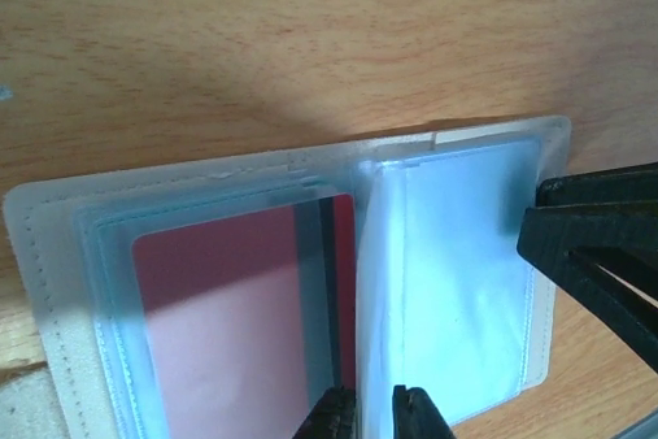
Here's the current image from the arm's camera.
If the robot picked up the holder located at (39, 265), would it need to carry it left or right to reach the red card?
right
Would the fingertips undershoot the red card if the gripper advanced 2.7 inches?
nope
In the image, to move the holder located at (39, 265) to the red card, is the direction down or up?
down
